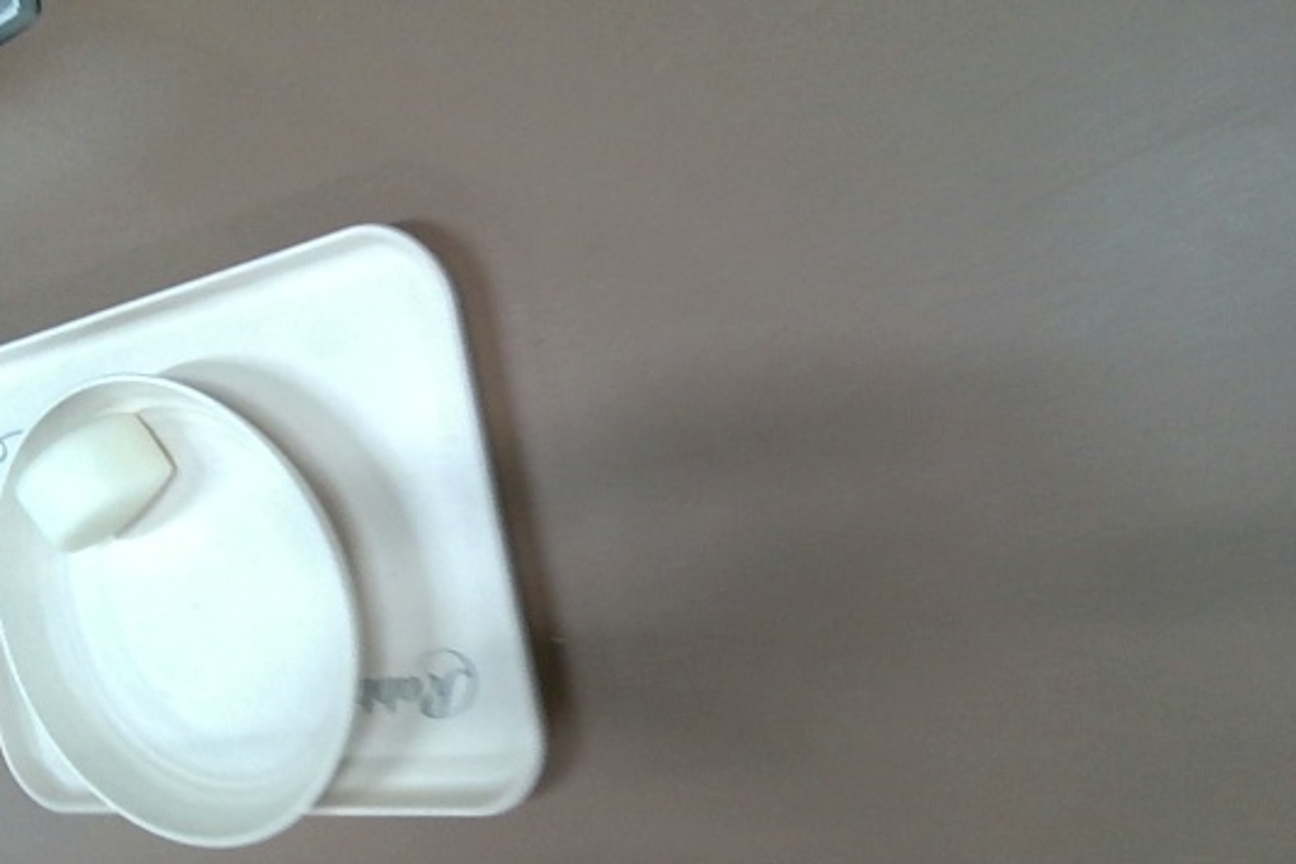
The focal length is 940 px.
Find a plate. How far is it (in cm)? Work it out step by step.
Location: (190, 680)
Endpoints: (100, 384), (252, 839)
Size in the image = √((252 − 100)² + (839 − 384)²) = 480 px
Actual size ≈ 20.0 cm
Distance = focal length × actual size / size in the image = 940 × 20.0 / 480 = 39.2 cm
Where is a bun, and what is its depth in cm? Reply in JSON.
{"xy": [93, 479], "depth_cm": 39.2}
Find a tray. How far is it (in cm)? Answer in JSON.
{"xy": [430, 421], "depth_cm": 34.1}
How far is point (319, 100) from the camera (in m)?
0.337
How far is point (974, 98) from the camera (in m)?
0.256
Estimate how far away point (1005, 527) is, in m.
0.275
